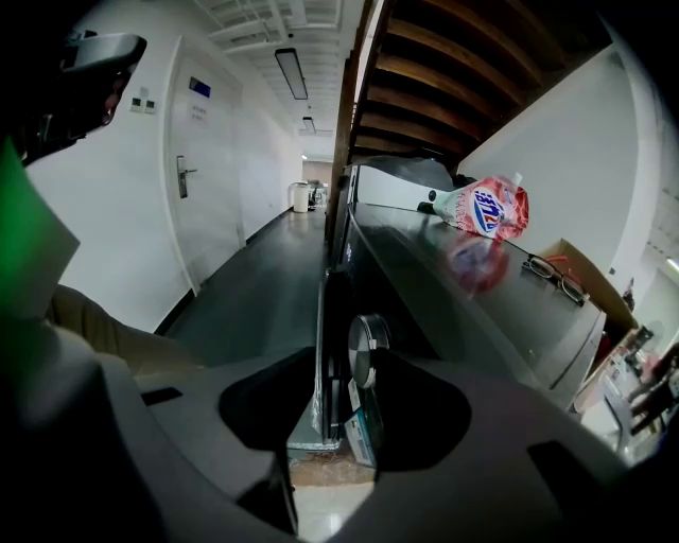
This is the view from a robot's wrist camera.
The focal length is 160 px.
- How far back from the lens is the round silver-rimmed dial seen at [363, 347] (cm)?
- 11.6 centimeters
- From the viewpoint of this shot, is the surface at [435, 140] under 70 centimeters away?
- no
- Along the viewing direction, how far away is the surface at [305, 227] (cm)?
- 315.2 centimeters
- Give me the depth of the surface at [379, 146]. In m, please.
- 1.422 meters
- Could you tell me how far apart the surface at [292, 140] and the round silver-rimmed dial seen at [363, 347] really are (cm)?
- 528.5 centimeters
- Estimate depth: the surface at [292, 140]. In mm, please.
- 3619 millimeters
